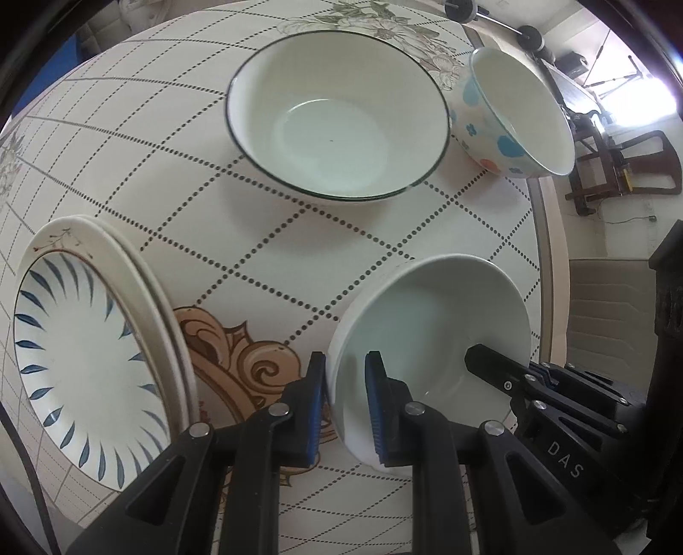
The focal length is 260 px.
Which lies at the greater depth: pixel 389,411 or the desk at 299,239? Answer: The desk at 299,239, it's more distant.
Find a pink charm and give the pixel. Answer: I don't see a pink charm.
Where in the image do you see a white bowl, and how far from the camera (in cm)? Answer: 431,324, 16.2 centimetres
